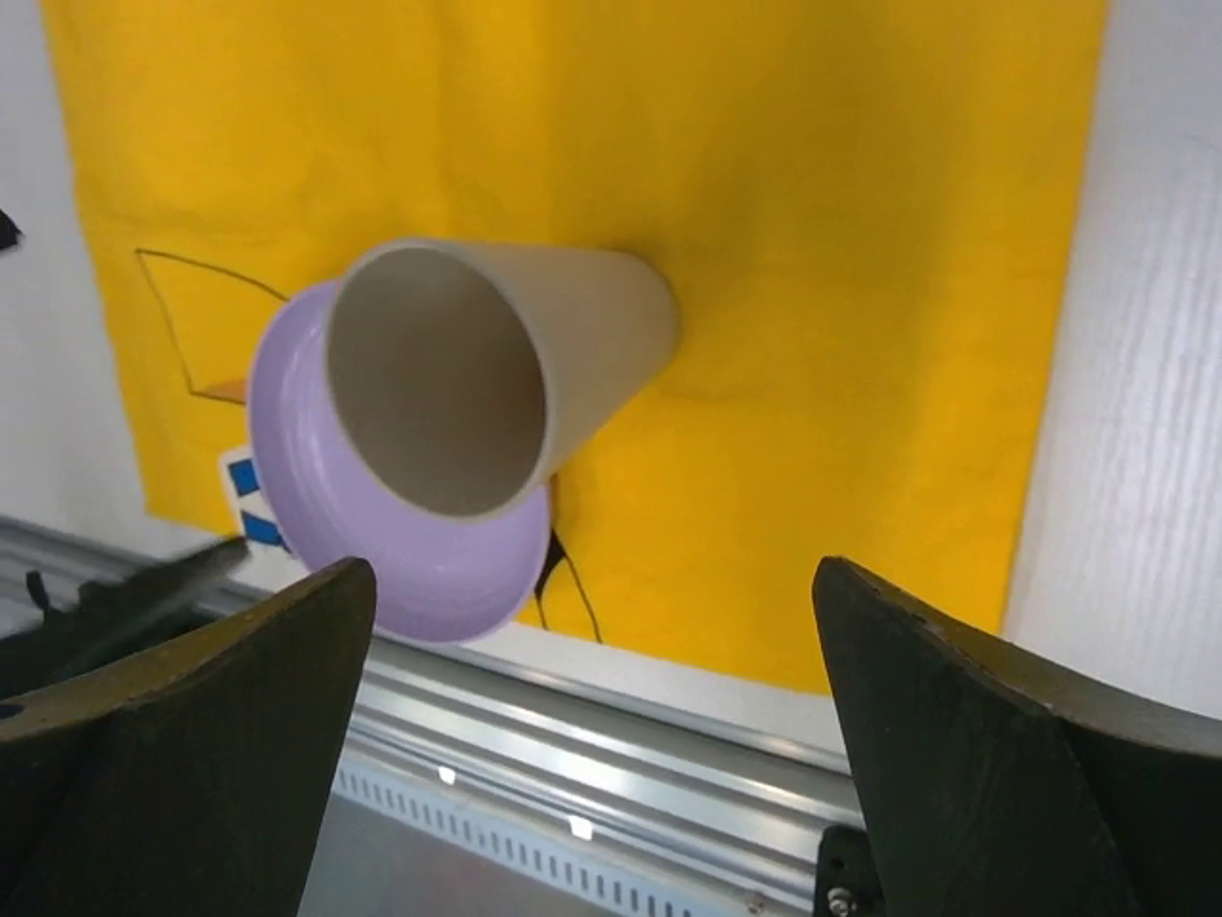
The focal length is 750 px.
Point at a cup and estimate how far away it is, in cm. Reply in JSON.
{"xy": [482, 358], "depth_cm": 29.0}
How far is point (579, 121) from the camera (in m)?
0.306
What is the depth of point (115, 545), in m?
0.587
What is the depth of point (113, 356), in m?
0.504
